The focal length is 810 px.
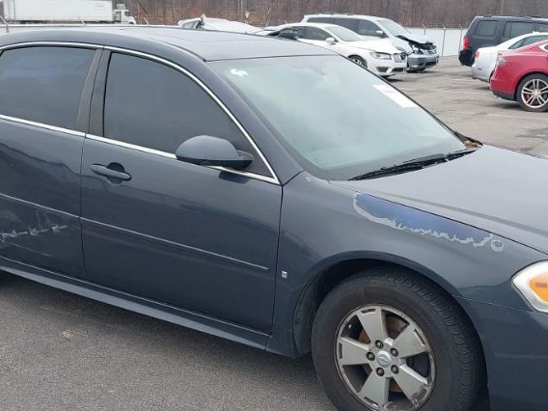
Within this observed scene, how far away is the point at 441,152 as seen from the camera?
4131 mm

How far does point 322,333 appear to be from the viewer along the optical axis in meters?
3.38

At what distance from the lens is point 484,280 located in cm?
300

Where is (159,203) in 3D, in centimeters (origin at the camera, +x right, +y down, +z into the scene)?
(-52, -1, 376)

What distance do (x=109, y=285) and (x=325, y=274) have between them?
1.24m

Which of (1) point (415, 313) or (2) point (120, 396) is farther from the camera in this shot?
(2) point (120, 396)

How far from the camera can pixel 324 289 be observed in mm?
3480

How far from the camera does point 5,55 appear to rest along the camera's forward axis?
462 cm

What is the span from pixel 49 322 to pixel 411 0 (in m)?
72.5

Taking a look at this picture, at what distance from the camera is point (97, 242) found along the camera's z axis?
13.2ft

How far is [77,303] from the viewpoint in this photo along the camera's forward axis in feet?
15.8

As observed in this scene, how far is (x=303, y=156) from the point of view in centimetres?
358

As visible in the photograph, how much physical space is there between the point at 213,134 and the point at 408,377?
139cm

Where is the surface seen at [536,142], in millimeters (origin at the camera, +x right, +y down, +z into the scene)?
(3778, -908, 11583)

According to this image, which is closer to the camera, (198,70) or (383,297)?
(383,297)

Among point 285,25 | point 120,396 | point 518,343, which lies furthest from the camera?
point 285,25

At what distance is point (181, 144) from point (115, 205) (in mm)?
524

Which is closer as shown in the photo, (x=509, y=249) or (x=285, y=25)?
(x=509, y=249)

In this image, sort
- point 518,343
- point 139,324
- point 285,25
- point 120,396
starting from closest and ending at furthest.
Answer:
point 518,343, point 120,396, point 139,324, point 285,25

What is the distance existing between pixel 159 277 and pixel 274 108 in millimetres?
959

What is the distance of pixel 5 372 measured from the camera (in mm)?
3879

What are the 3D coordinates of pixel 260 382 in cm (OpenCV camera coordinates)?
(-7, 84, 383)

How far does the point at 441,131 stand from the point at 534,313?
176cm
